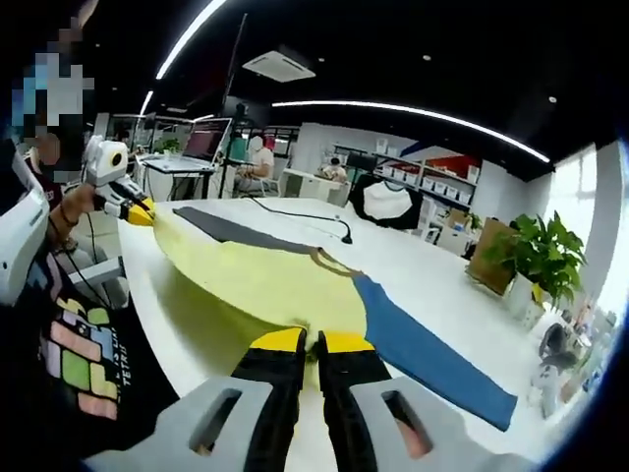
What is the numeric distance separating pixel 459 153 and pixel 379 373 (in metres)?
5.60

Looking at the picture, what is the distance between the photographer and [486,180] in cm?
342.3

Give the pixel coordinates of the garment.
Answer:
[265,280]

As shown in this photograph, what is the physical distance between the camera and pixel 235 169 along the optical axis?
2.28m

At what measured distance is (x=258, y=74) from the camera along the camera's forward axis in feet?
9.75

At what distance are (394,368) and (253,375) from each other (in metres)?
0.24

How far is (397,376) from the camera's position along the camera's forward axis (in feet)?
0.68

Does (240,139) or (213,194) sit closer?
(240,139)

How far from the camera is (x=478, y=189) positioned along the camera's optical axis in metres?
3.58

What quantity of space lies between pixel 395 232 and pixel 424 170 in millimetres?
4363

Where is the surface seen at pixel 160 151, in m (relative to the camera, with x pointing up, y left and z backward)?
(1.277, 2.312, -2.353)

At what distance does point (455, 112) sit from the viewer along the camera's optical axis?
256.4 centimetres

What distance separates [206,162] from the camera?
32.41 inches

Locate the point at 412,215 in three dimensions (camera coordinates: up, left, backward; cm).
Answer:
(11.6, -58.6, -111.4)

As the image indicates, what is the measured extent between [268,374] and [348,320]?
0.26m

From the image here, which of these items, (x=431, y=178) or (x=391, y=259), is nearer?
(x=391, y=259)

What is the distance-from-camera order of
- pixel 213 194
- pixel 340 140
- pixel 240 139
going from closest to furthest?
pixel 240 139, pixel 213 194, pixel 340 140

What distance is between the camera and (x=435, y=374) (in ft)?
0.68
